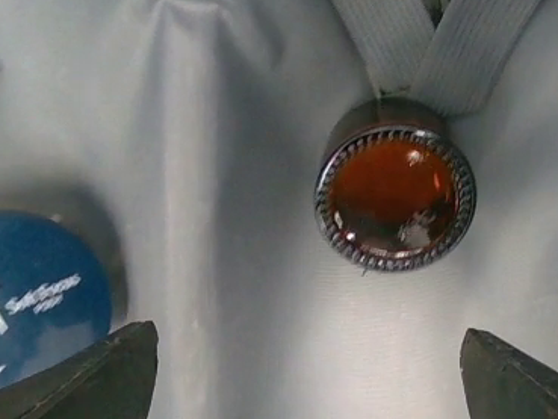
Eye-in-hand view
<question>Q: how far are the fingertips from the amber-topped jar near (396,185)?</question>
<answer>Roughly 0.049 meters.</answer>
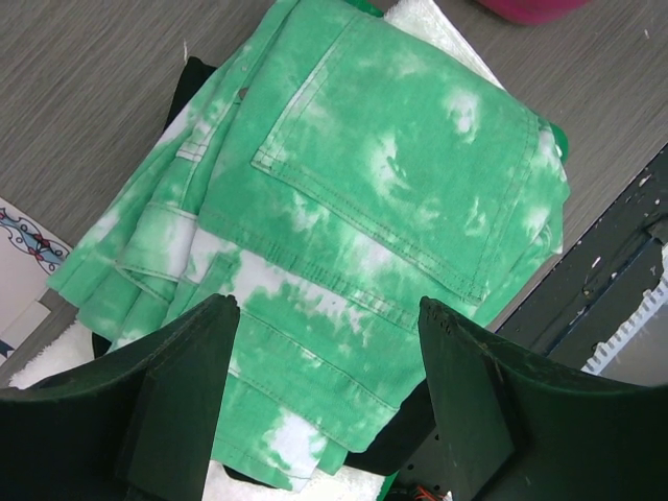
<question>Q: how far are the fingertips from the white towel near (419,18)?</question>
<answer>Roughly 0.215 meters.</answer>
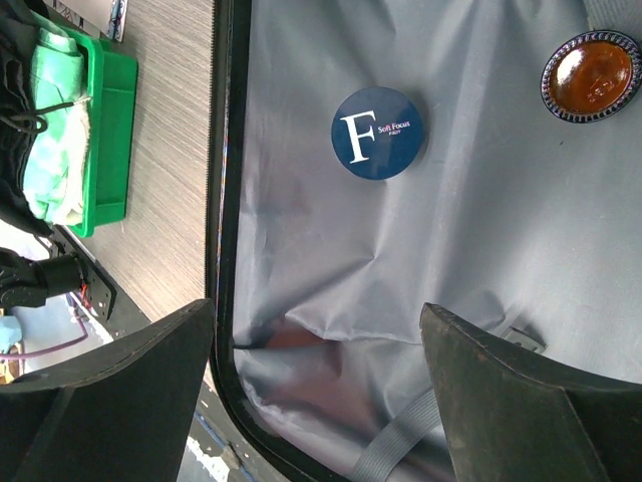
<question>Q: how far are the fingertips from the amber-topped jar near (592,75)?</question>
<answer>Roughly 0.191 meters.</answer>
